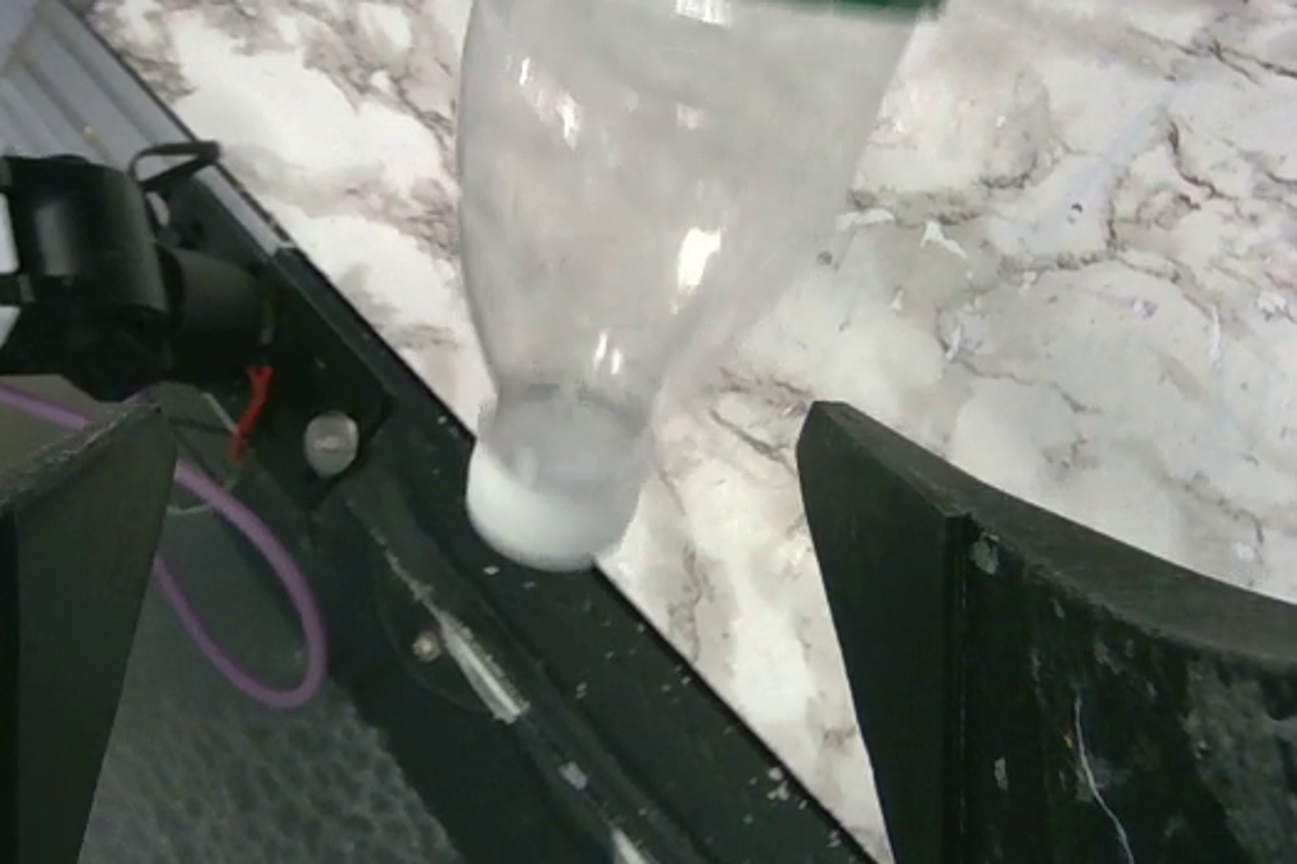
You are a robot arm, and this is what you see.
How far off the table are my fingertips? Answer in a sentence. The tips are 259 millimeters up.
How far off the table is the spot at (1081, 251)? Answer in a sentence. It's 0 millimeters up.
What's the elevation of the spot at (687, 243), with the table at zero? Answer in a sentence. It's 247 millimeters up.
